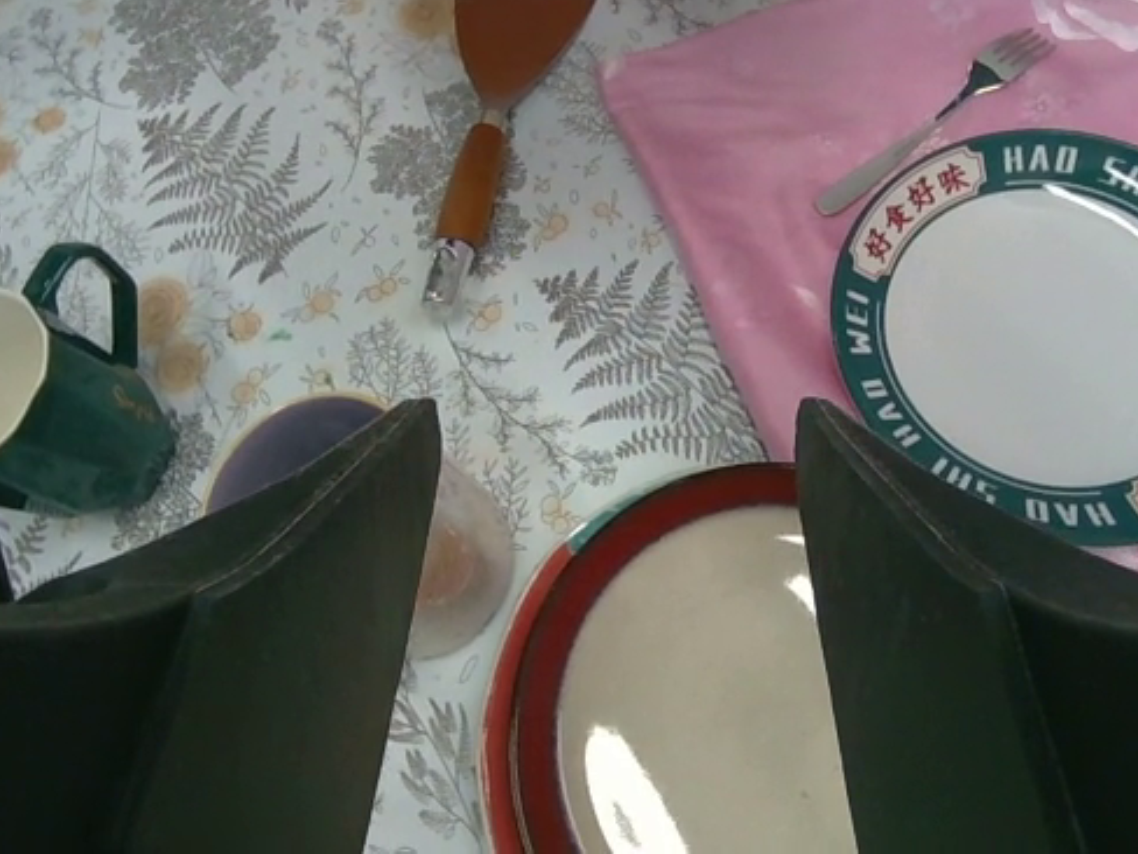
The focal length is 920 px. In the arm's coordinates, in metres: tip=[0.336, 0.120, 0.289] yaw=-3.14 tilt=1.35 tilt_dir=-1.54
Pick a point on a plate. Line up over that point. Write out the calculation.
Plate: pixel (1071, 330)
Going straight down, the gripper lands at: (696, 631)
Offset right in the image ~ 0.174 m
Offset up in the image ~ 0.129 m
Image right, in the arm's axes = (cos(yaw), sin(yaw)) = (cos(-3.14), sin(-3.14)) = (-1.000, -0.002)
Image up, in the arm's axes = (-sin(yaw), cos(yaw)) = (0.002, -1.000)
Move = offset right * image right + offset up * image up = 0.174 * (-1.000, -0.002) + 0.129 * (0.002, -1.000) = (-0.174, -0.129) m
Target = tip + move = (0.336, 0.120) + (-0.174, -0.129) = (0.162, -0.009) m
Length of the move = sqrt((-0.174)**2 + (-0.129)**2) = 0.217 m
Lined up before moving (within 0.02 m)? 0.217 >= 0.02, so no
